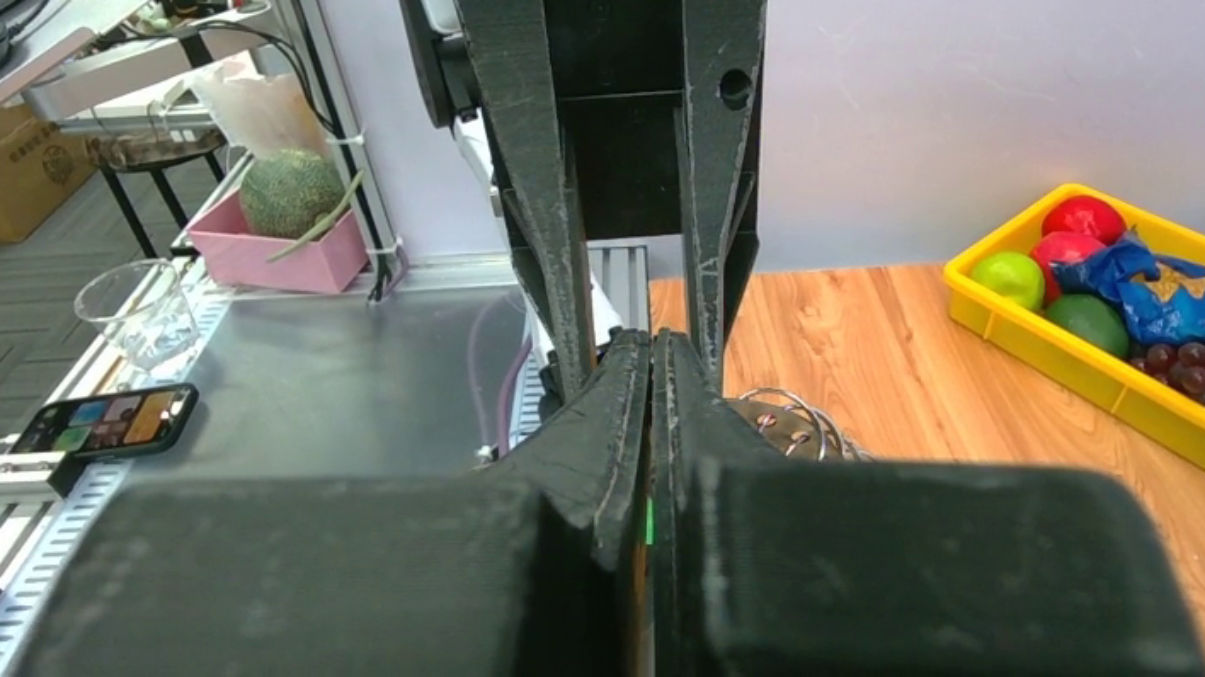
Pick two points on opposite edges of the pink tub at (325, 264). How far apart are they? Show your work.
Real span ~ 19.5 cm
Edge pixels: (189, 233), (366, 258)
Span in pixels = sqrt((366 - 189)**2 + (258 - 233)**2) = 179 px
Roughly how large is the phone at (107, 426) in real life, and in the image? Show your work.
Real span ~ 15.1 cm
Edge pixels: (19, 438), (189, 415)
Span in pixels = sqrt((189 - 19)**2 + (438 - 415)**2) = 172 px
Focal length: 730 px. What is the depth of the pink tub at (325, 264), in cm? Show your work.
Depth = focal length * real span / span in pixels = 730 * 19.5 / 179 = 79.5 cm
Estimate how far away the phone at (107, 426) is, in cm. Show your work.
Depth = focal length * real span / span in pixels = 730 * 15.1 / 172 = 64.1 cm
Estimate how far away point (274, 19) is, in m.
0.655
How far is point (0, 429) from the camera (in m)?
1.748
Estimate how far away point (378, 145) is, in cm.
75.6
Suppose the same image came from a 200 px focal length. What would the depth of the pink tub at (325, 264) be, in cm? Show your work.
Depth = focal length * real span / span in pixels = 200 * 19.5 / 179 = 21.8 cm
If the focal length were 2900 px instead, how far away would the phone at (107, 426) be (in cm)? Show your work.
Depth = focal length * real span / span in pixels = 2900 * 15.1 / 172 = 254.6 cm
